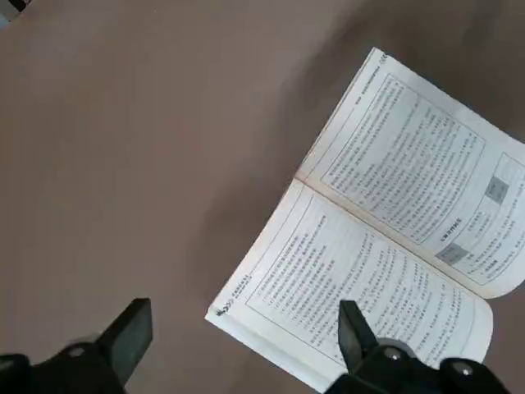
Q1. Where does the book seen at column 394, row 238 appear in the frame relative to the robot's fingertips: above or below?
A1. above

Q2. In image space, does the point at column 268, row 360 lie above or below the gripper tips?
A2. below

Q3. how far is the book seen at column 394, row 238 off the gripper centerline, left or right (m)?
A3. right: 0.135 m

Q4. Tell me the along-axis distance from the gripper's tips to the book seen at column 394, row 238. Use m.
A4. about 0.163 m

